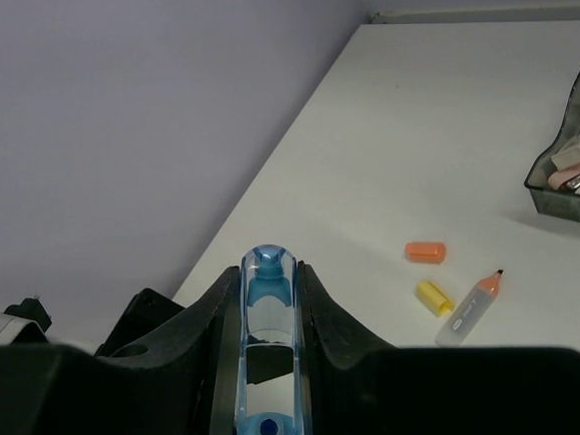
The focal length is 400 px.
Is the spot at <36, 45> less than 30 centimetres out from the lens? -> No.
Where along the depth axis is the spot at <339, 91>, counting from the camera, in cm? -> Around 73.3 centimetres.
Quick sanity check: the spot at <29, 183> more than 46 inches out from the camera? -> No.
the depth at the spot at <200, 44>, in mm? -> About 627 millimetres from the camera.
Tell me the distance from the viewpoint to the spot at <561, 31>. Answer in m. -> Roughly 0.525 metres from the viewpoint.
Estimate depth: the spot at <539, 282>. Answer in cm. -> Depth: 40.2 centimetres.
